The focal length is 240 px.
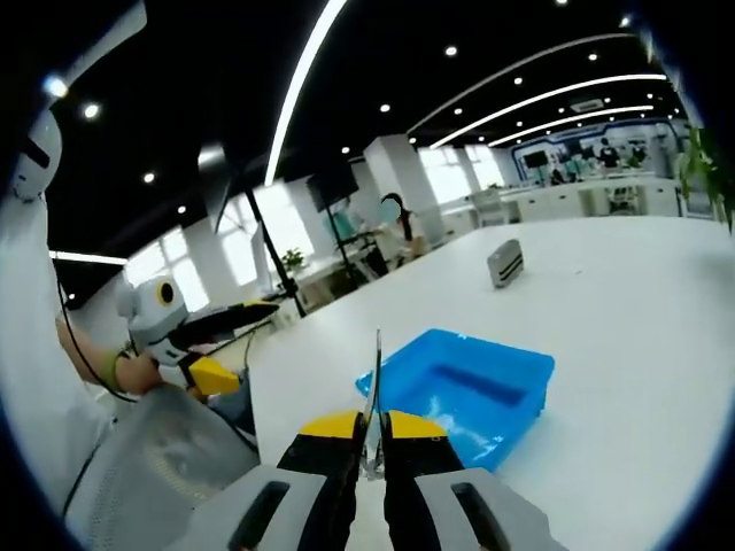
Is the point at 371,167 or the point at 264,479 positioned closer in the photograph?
the point at 264,479

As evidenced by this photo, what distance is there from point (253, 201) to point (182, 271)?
141.76 inches

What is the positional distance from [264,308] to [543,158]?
5.50 meters

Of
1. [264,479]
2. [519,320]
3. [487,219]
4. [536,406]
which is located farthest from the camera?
[487,219]

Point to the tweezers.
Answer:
(373,385)

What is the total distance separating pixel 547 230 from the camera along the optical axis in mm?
677

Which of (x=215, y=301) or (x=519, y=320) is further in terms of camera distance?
(x=215, y=301)

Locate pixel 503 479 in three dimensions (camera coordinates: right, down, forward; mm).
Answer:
(103, 142, 126)

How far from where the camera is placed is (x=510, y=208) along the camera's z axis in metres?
2.39

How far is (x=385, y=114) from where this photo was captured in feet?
9.84

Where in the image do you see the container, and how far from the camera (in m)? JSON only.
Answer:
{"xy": [459, 392], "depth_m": 0.240}

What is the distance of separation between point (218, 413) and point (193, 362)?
15.2 centimetres

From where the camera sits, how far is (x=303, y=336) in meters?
0.60

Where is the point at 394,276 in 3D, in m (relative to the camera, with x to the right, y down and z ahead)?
(0.086, -0.068, 0.862)

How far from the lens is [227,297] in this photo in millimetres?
3664

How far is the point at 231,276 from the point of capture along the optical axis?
3668 millimetres

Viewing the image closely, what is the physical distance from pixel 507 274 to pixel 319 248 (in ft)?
14.10

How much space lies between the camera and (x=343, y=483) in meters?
0.05

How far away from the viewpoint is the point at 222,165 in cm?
57.1
